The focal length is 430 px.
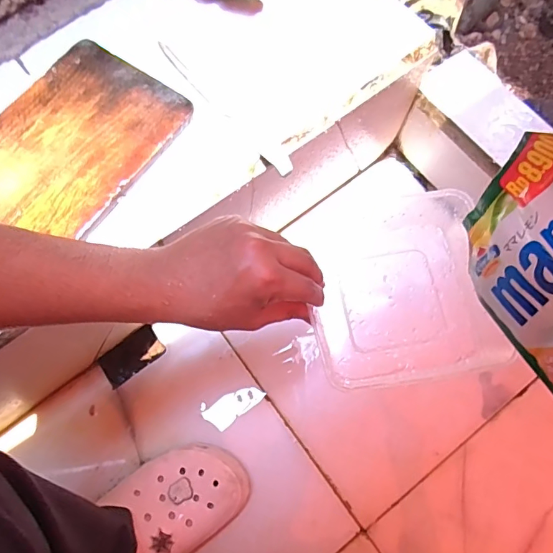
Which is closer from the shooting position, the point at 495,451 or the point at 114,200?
the point at 114,200

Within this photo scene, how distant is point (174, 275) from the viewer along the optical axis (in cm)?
31.1

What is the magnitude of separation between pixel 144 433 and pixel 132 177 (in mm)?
326

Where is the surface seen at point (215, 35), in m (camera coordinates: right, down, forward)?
(-0.070, -0.278, 0.502)

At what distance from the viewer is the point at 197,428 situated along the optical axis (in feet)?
1.870

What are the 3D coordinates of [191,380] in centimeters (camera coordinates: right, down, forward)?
(-11.4, 13.9, 58.4)

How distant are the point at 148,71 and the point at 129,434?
0.440 meters

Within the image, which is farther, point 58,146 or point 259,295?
point 58,146

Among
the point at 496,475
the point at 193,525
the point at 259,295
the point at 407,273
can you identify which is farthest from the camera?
the point at 496,475

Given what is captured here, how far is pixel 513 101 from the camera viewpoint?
555 mm

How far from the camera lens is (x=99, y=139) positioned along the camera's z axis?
44.8cm

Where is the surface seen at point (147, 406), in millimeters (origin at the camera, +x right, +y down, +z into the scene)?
(-169, 171, 570)

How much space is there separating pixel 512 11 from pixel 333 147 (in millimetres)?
592

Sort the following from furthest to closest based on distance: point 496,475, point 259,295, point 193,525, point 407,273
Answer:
point 496,475 → point 193,525 → point 407,273 → point 259,295

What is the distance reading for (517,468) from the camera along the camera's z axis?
541mm

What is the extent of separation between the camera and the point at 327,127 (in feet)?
1.598

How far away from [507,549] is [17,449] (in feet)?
2.014

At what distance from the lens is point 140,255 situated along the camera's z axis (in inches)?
11.95

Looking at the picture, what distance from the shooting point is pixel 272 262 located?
30.7cm

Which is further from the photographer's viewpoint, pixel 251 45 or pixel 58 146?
pixel 251 45

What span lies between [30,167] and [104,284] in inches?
9.53

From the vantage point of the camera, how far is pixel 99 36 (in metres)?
0.494

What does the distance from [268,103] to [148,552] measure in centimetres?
50.1
